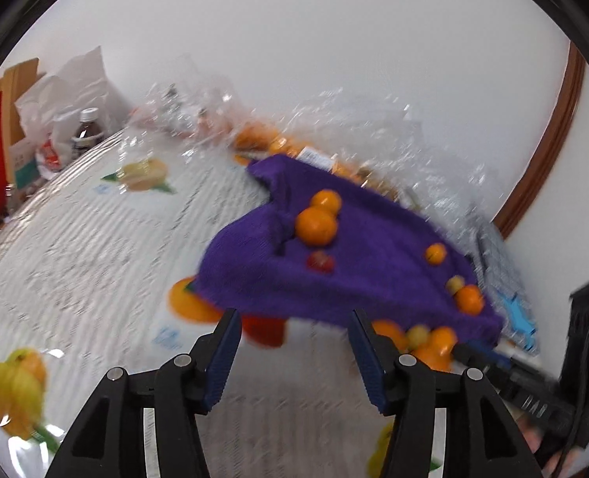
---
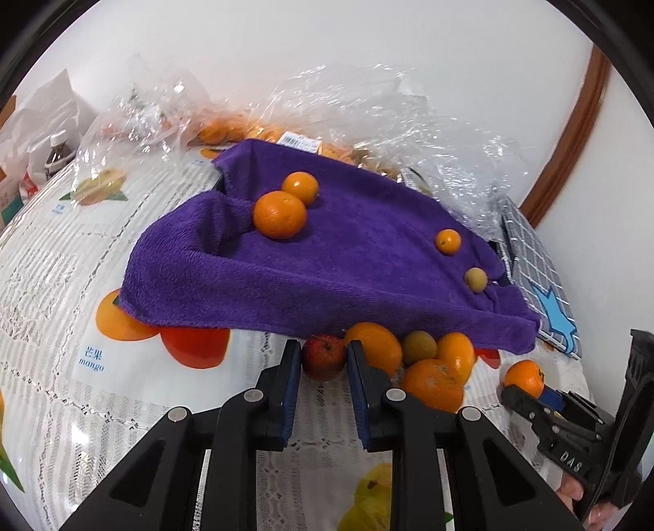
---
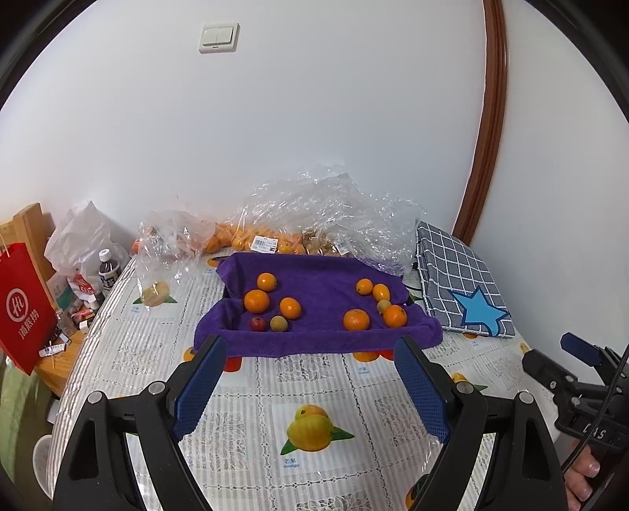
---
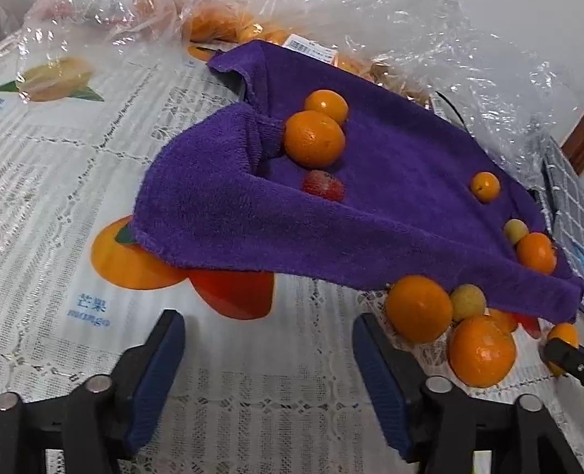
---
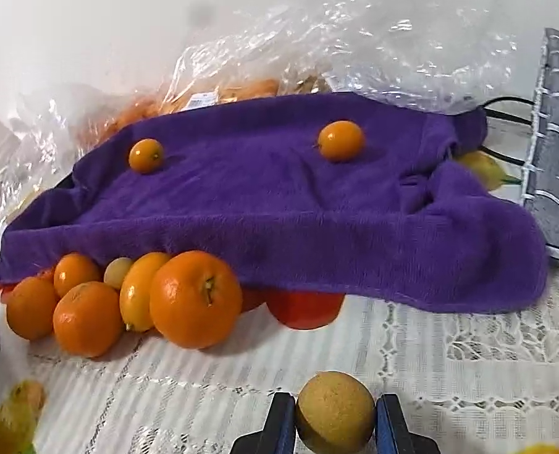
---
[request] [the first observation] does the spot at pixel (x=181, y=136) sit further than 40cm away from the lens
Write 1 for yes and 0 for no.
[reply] 0
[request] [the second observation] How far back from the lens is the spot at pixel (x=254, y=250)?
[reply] Roughly 17.7cm
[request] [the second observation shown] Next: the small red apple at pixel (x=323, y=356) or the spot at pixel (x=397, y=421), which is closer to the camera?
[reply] The spot at pixel (x=397, y=421)
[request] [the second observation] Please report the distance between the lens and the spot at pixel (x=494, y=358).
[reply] Roughly 19.8cm
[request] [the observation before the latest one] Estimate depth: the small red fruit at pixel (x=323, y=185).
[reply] Roughly 17.9cm
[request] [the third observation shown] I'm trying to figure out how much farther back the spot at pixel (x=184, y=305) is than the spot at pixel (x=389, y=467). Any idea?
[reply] Roughly 17.4cm
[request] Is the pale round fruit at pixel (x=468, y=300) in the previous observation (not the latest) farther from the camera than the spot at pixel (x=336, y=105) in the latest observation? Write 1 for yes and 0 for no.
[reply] 0
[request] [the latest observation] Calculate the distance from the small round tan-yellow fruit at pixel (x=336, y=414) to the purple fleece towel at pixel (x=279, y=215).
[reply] Roughly 9.6cm
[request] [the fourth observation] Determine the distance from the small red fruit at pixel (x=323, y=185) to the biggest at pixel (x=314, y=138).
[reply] Roughly 3.8cm
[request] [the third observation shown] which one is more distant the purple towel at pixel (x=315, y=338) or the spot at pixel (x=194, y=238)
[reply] The spot at pixel (x=194, y=238)
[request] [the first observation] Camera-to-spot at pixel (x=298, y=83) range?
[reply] Roughly 39.3cm
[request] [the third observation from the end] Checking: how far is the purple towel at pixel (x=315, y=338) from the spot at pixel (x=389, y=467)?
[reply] Roughly 20.1cm
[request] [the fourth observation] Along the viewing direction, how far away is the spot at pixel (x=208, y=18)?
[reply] Roughly 29.8cm
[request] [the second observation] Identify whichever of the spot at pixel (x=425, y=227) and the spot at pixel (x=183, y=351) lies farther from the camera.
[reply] The spot at pixel (x=425, y=227)
